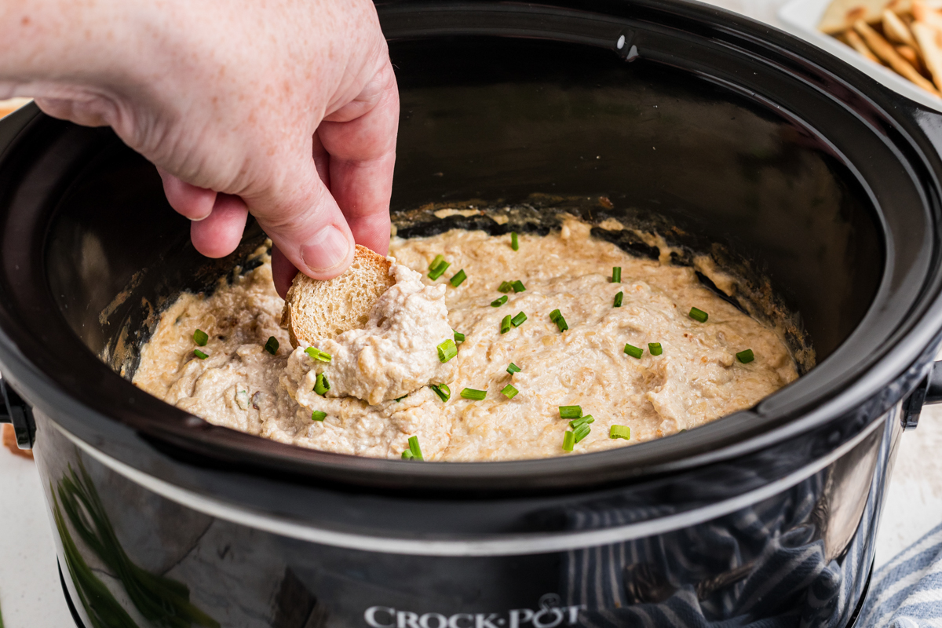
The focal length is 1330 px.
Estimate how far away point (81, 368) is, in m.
0.33
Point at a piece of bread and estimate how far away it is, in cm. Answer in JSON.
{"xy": [335, 298], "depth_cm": 43.7}
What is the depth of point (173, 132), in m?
0.33
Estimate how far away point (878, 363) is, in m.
0.33
